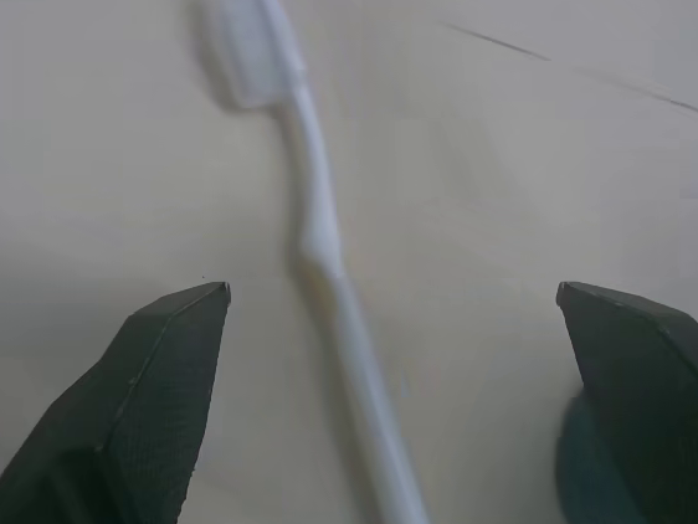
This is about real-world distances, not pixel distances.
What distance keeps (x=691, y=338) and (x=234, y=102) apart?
12.0 centimetres

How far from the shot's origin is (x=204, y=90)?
13.6 centimetres

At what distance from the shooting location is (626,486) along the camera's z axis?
0.244 feet

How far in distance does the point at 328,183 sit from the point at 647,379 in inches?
3.73

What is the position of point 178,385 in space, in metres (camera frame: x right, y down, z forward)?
(-0.026, 0.019, 0.074)

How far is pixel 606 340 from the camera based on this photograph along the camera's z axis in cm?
8.3

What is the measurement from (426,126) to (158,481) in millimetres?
123

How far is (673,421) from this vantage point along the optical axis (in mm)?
65

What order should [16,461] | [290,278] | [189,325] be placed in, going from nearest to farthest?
[16,461], [189,325], [290,278]

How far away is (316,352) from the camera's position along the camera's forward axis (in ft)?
0.43

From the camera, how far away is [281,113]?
140 mm

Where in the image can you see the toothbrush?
(328, 287)

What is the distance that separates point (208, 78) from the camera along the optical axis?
0.14 metres

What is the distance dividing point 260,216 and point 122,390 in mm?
78

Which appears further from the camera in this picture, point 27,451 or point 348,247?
point 348,247

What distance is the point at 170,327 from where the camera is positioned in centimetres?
7.3

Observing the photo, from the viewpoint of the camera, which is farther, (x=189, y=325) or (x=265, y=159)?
(x=265, y=159)

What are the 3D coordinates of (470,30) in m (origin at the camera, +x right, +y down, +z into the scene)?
(0.041, -0.078, 0.163)
